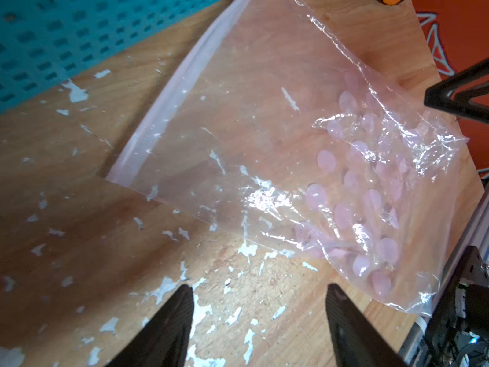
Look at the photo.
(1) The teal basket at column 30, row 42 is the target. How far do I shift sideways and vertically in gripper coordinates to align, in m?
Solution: left: 0.093 m and up: 0.096 m
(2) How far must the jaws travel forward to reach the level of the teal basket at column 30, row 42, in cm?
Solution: 3.5 cm
